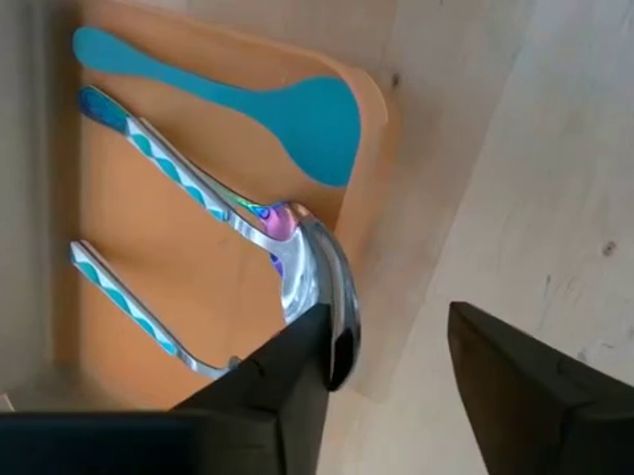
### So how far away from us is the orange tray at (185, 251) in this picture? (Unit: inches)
About 9.1 in.

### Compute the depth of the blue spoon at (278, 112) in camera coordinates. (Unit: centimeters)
About 18.2 cm.

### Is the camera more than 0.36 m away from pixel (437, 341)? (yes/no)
No.

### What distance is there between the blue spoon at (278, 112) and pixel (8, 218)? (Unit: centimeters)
About 15.8 cm.

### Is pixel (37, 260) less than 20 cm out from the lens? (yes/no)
No.

